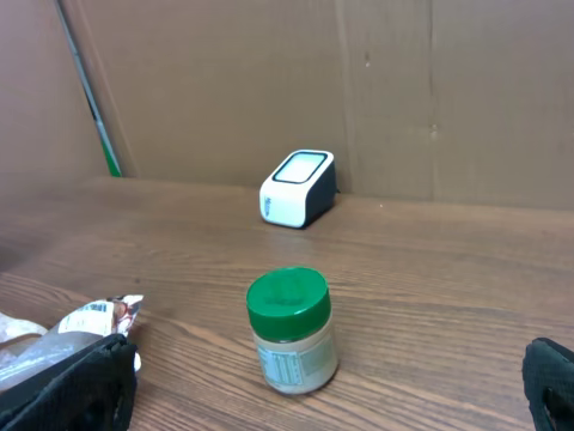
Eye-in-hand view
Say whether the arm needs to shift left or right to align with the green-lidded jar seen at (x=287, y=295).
Left.

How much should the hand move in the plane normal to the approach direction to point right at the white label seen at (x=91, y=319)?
223 millimeters left, 157 millimeters down.

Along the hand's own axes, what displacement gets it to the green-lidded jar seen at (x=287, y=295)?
41 millimeters left, 113 millimeters down, 178 millimeters forward.

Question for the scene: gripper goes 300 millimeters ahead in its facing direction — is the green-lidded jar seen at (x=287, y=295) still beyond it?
Nope.

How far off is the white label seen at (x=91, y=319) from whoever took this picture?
344 millimeters.

